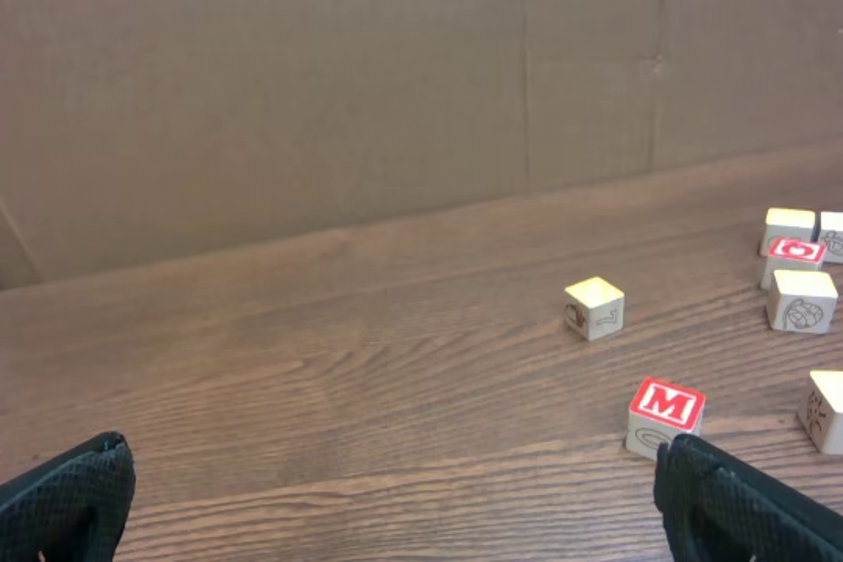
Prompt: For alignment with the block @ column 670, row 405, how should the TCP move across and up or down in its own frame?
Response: right by 5.8 in; down by 4.0 in

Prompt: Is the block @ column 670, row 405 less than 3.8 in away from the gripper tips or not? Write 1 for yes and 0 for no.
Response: 0

